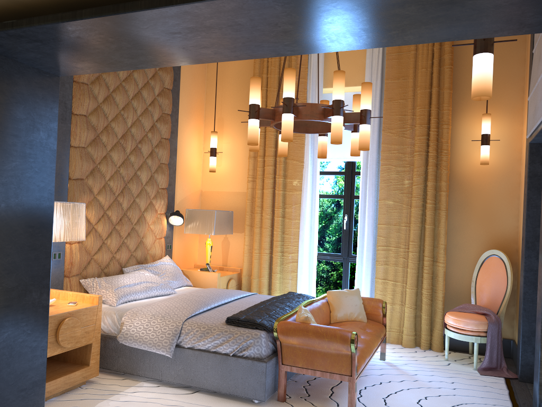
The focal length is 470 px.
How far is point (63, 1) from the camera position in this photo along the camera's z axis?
184 centimetres

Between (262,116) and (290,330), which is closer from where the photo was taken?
(290,330)

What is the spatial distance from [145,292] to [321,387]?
6.07 ft

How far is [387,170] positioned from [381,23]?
12.4 ft

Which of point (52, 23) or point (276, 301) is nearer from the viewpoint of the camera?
point (52, 23)

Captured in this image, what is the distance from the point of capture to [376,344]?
4.03 m

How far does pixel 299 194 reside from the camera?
5.76 m

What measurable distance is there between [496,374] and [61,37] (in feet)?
14.5

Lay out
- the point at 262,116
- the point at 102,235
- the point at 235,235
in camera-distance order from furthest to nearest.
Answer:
the point at 235,235 > the point at 102,235 > the point at 262,116

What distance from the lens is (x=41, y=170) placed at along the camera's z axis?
2.49m

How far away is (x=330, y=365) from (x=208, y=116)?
411cm

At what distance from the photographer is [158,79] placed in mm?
5305

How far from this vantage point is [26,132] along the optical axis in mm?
2401

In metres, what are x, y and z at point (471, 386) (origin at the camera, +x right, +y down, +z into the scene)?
(1.73, 1.49, 4.03)

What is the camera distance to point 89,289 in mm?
4307

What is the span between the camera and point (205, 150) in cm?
644

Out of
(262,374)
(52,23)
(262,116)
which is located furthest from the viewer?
(262,116)

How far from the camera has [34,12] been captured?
1.96 metres

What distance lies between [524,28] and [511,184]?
12.3 feet

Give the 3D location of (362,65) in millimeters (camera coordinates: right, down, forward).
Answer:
(1106, -1773, 5653)

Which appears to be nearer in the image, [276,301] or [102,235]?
[276,301]

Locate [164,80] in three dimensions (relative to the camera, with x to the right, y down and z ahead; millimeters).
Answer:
(-1229, -1540, 5435)

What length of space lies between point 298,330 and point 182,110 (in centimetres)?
358
